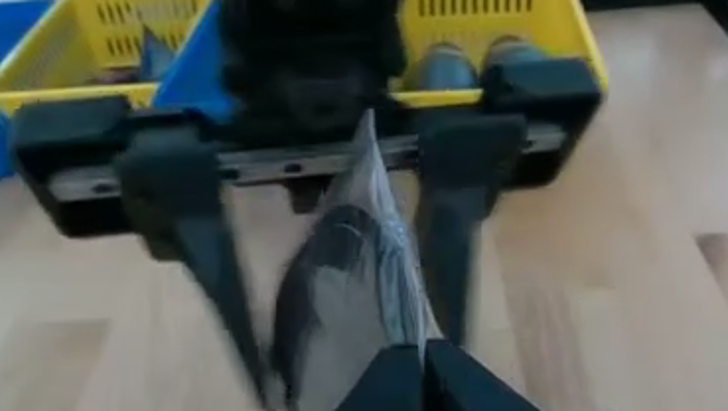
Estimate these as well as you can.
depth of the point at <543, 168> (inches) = 9.4
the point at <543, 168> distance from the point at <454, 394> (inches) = 6.7
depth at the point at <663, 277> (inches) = 11.1
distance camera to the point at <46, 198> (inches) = 8.0
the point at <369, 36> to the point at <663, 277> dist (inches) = 6.9
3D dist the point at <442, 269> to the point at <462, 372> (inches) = 3.6
